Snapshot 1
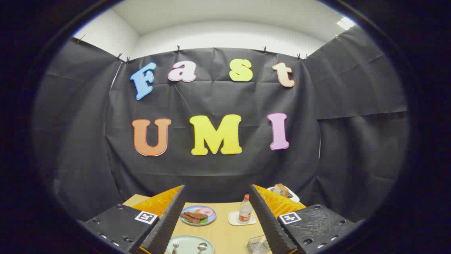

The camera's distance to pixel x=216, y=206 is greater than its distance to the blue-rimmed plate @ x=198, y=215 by 0.145 metres.
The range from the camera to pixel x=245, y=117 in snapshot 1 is 0.886 metres.
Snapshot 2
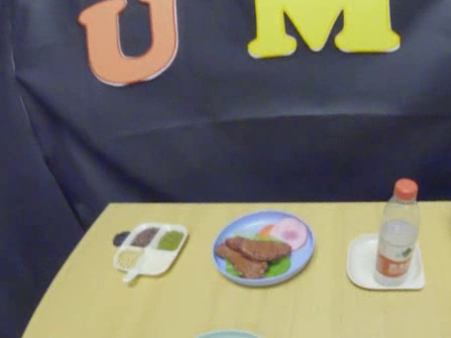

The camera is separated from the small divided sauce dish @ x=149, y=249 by 0.714 metres.
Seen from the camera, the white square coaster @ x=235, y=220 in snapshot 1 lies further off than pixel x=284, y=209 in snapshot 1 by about 0.406 metres.
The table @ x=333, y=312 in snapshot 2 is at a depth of 0.468 metres.
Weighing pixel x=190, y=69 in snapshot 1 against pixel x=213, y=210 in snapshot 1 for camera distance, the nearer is pixel x=213, y=210 in snapshot 1.
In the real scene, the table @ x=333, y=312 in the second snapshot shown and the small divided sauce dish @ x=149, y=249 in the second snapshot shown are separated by 0.433 metres, point to point.
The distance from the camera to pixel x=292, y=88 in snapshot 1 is 0.919 metres.
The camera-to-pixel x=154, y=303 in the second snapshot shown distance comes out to 0.583 metres.
